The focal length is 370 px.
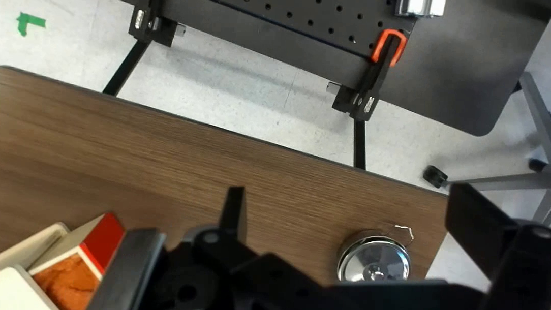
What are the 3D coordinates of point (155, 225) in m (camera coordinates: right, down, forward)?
(-0.165, 0.097, 0.518)

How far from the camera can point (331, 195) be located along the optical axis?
50.8 centimetres

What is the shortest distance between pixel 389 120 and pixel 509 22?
810mm

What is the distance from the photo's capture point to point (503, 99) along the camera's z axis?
1.705 feet

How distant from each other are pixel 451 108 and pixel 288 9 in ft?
0.858

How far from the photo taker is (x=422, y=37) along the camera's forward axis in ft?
1.593

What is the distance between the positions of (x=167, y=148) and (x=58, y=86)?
0.500 ft

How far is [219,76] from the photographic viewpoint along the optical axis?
119.9cm

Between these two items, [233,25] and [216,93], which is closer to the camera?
[233,25]

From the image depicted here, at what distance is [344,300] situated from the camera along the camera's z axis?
0.256ft

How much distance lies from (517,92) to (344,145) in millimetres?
623

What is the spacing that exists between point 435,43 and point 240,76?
2.587 feet

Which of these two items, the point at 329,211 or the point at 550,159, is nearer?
the point at 329,211

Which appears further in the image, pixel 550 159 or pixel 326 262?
pixel 550 159

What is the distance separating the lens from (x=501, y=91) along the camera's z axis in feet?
1.666

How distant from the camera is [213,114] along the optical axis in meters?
1.232

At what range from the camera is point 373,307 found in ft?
0.276

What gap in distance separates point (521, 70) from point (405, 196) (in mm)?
240

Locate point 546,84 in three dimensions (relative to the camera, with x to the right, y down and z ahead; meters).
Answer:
(0.925, -0.241, 1.253)

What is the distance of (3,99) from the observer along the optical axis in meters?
0.479

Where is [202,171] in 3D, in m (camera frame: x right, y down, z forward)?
(-0.097, 0.022, 0.500)
